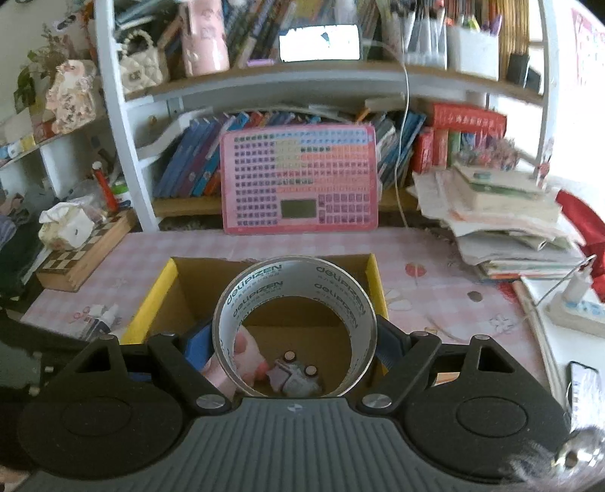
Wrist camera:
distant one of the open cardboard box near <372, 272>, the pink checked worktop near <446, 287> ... the pink checked worktop
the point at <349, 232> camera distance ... 56 cm
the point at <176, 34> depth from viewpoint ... 43 cm
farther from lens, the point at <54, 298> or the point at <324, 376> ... the point at <54, 298>
